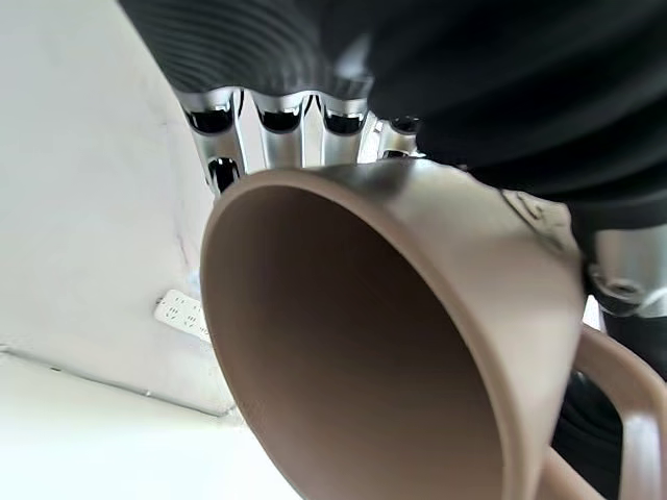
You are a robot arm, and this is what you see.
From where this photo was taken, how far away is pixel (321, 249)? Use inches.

5.4 inches from the camera.

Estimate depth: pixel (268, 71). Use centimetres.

About 7.2 centimetres from the camera.

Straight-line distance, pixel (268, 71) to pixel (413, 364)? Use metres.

Around 0.118 metres.

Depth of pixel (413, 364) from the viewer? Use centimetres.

That's 14.0 centimetres.

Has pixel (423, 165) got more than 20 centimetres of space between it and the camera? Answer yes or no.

No.

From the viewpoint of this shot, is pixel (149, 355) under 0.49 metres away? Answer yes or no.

No.

